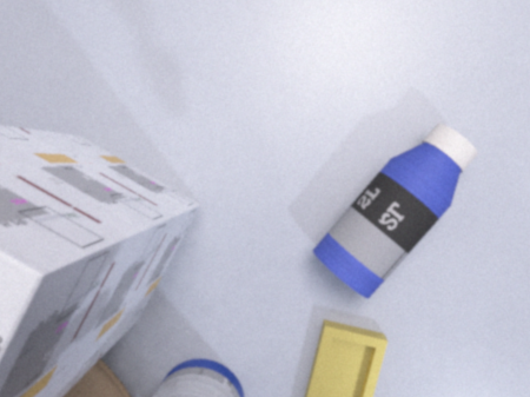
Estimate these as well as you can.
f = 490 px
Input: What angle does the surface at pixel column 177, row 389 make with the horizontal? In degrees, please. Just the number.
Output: 90
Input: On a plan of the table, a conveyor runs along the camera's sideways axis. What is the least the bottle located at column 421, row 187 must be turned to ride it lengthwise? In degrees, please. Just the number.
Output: 51
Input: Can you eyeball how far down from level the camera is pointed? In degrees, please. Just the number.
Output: 85
